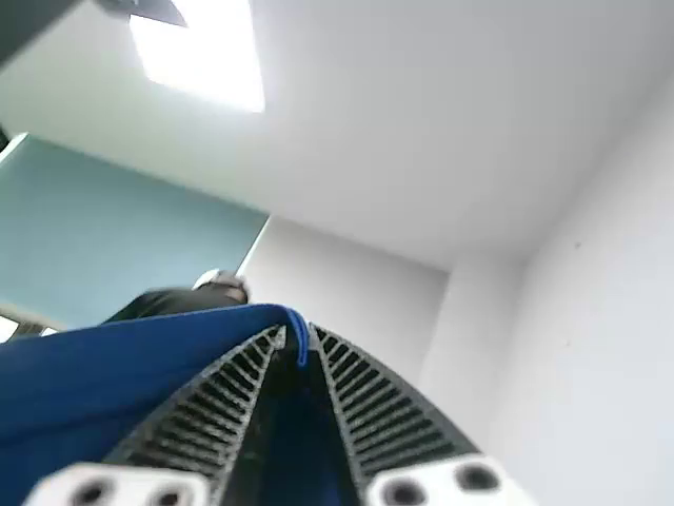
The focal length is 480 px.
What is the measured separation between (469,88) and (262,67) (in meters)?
0.39

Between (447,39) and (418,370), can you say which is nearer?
(447,39)

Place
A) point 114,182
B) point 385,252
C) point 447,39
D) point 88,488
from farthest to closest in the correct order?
point 114,182 → point 385,252 → point 447,39 → point 88,488

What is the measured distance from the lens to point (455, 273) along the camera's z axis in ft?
3.49

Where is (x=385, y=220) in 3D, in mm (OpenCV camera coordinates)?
(126, -61, 1104)

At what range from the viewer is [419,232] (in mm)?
1086

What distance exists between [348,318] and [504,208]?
0.40m

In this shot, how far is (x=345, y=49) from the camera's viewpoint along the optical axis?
828mm

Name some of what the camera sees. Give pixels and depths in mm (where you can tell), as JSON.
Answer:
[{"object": "ceiling", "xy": [421, 127], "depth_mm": 884}, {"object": "blue shirt", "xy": [96, 373]}]

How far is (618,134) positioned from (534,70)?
0.17 metres

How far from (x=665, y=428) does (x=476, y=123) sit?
0.55 metres

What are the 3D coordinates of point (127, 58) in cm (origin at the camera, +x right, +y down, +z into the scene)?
(-44.6, -41.3, 105.3)

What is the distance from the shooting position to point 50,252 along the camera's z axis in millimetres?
1730

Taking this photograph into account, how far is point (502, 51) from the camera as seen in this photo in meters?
0.73

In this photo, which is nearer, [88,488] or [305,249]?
[88,488]

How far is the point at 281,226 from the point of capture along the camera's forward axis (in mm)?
1255

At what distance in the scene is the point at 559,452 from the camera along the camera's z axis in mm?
639

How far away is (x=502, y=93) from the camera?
2.554ft
